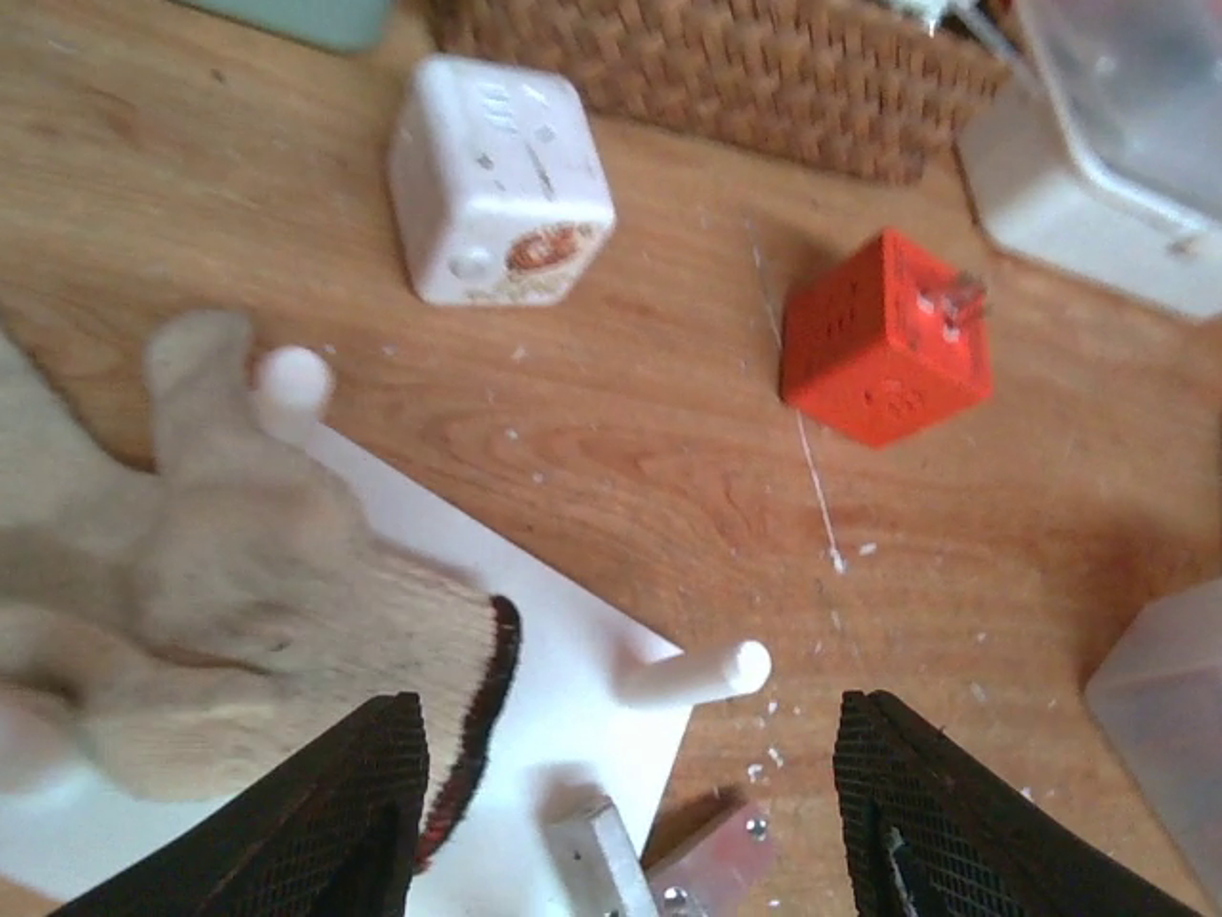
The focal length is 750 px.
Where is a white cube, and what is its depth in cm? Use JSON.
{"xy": [501, 182], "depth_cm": 21.8}
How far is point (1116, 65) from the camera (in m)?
0.385
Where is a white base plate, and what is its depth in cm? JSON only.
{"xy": [573, 707], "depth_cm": 21.4}
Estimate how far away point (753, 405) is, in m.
0.312
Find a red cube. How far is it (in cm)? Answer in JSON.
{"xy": [888, 341], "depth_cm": 27.2}
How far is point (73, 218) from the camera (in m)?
0.214
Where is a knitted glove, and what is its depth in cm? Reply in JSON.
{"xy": [230, 593], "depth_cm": 16.8}
